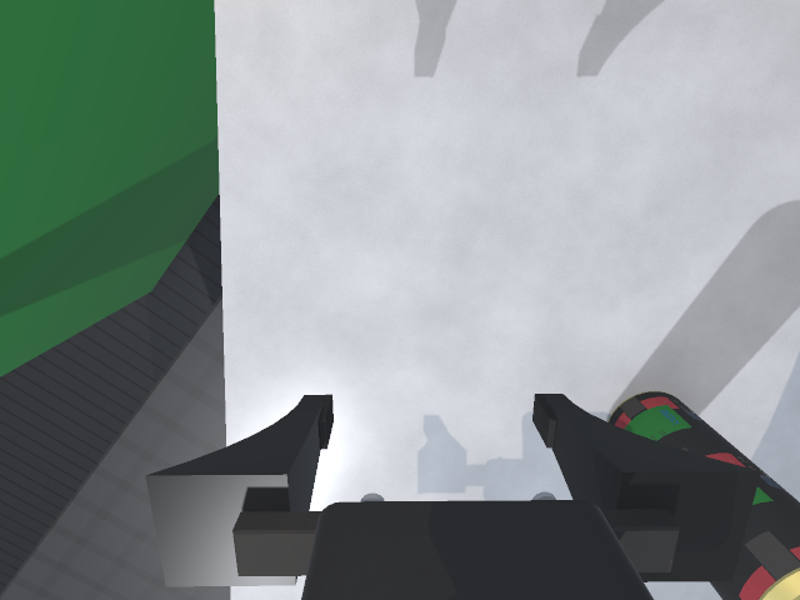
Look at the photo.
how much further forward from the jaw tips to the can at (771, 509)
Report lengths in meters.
0.024 meters

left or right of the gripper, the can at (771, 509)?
Right

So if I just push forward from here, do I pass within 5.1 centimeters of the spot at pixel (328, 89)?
Nope

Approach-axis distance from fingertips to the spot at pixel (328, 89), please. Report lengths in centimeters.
12.4 centimeters

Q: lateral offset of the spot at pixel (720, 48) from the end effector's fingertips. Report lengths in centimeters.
Right by 15.3 centimeters

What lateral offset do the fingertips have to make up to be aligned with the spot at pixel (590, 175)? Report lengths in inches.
Right by 3.7 inches

